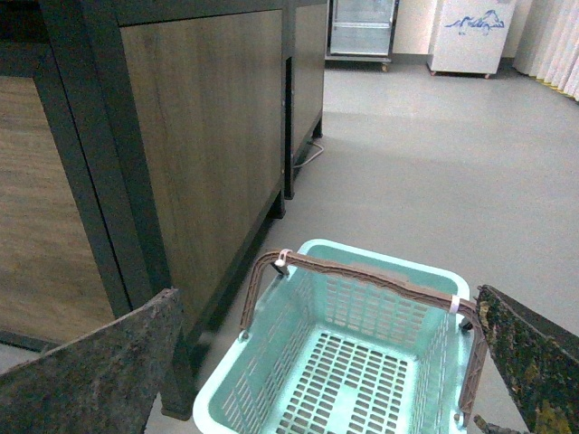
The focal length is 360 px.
> Going by depth from the camera, is the spot at (542, 353) the nearer one relative to the spot at (69, 183)? (Y/N)
Y.
> Which of the spot at (254, 136) and the spot at (179, 226) is the camera farther from? Reply in plain English.
The spot at (254, 136) is more distant.
> Please report how much more distance separates the camera from the spot at (232, 205) than from the spot at (113, 170). Reply in plain English.
Around 33 centimeters deeper.
> How far from the camera would you say the spot at (147, 70) is? Reply in plain English.
About 37 centimeters.
> The spot at (542, 353) to the spot at (147, 70), how far? Reply in plain English.
Around 40 centimeters.
